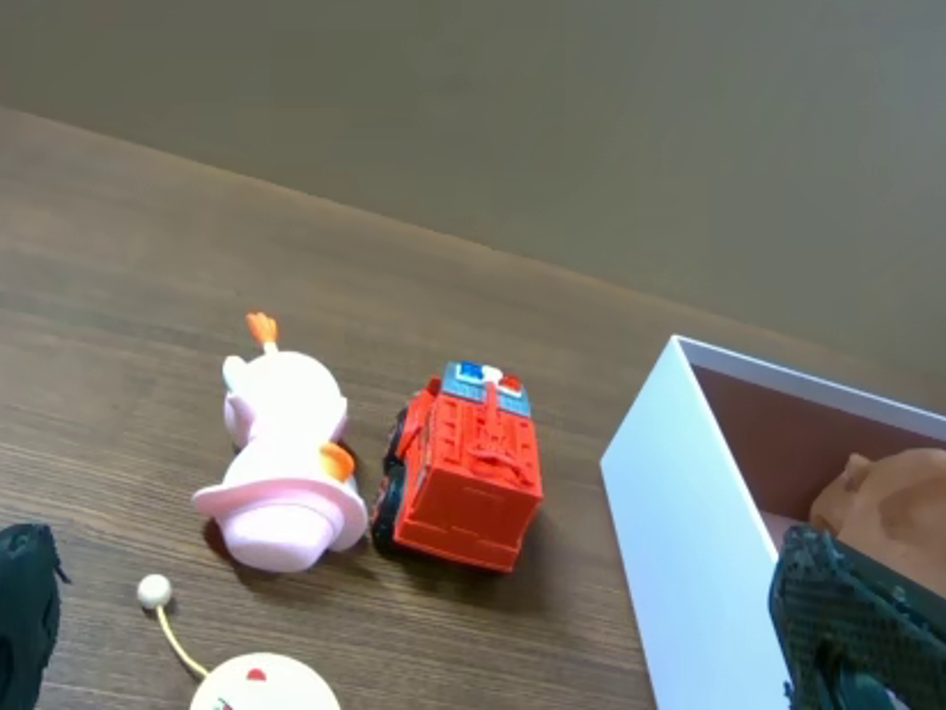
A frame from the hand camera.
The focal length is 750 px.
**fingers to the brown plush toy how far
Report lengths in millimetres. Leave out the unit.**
354

